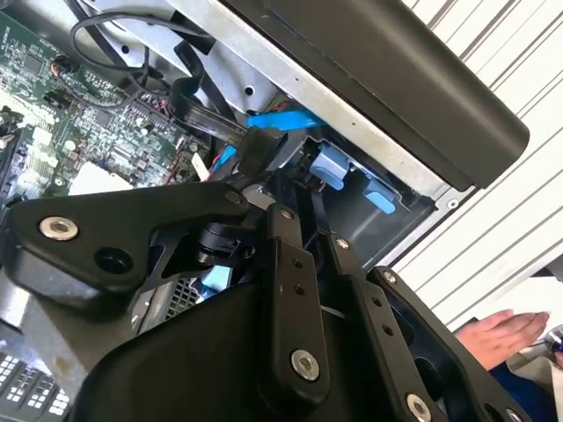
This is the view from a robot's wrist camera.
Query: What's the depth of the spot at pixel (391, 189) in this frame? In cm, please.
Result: 16.8
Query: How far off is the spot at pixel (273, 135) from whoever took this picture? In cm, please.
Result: 10.2
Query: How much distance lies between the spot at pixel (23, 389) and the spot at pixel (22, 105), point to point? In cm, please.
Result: 27.4
